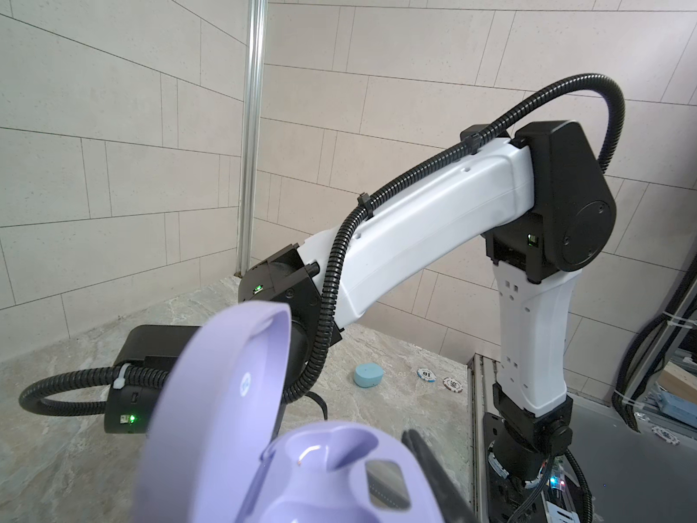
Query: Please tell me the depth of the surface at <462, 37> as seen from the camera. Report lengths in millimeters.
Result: 630 mm
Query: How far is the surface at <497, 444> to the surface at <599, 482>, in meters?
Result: 0.185 m
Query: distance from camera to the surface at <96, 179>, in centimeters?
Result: 53.0 cm
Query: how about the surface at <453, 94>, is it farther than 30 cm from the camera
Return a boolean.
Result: true
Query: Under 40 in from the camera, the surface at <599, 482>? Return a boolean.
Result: true
